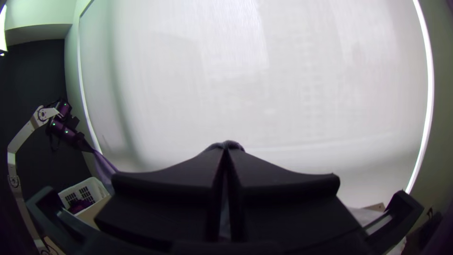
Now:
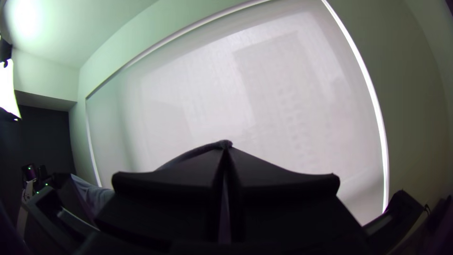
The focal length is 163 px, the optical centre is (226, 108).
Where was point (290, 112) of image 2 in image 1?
[334, 9]
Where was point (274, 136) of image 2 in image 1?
[311, 35]
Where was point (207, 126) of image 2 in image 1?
[211, 12]
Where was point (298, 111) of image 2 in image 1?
[345, 12]
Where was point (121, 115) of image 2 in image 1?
[110, 19]
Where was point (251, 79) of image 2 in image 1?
out of view
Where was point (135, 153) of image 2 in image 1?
[117, 61]
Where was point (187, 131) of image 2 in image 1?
[182, 21]
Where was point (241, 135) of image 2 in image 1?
[261, 25]
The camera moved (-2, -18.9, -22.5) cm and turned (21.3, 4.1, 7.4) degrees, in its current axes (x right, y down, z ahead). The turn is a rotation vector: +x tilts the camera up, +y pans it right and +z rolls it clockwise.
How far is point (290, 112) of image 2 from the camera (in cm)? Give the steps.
Match in image 1: (334, 9)
Lens distortion: too large to triangulate
Estimated depth ≈ 64.1 cm
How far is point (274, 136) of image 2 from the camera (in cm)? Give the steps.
Match in image 1: (311, 35)
Lens distortion: too large to triangulate
Estimated depth ≈ 64.7 cm
